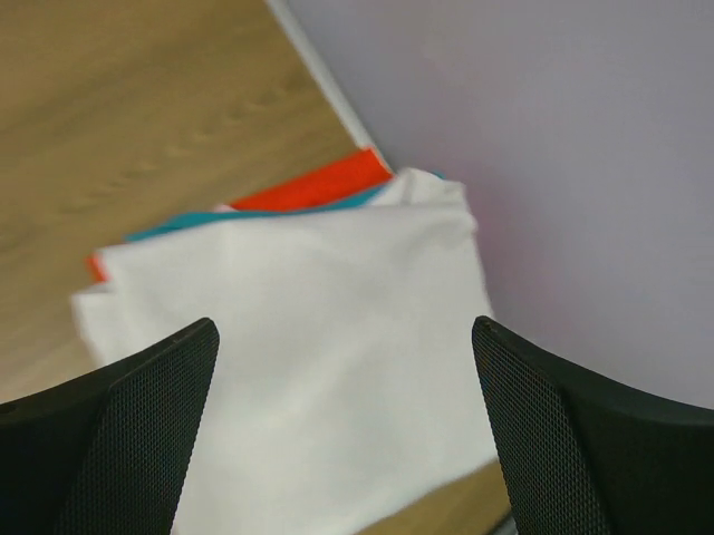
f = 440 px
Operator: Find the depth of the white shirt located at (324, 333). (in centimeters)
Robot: 27.0 centimeters
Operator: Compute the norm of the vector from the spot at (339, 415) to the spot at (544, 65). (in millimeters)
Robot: 222 millimeters
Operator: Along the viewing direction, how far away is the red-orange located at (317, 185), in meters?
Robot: 0.335 meters
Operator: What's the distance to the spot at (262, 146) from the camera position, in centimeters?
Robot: 34.7 centimeters
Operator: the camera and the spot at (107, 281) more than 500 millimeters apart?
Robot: no
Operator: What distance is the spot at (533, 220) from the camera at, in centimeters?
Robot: 28.7 centimeters
